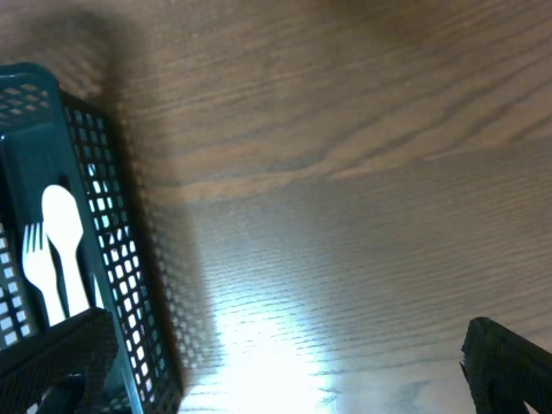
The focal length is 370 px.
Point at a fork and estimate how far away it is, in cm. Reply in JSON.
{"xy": [40, 274], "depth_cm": 30.9}
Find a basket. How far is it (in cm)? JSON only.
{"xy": [17, 138], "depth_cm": 30.8}
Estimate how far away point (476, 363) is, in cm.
8.9
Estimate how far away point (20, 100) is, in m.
0.254
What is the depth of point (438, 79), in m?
0.285
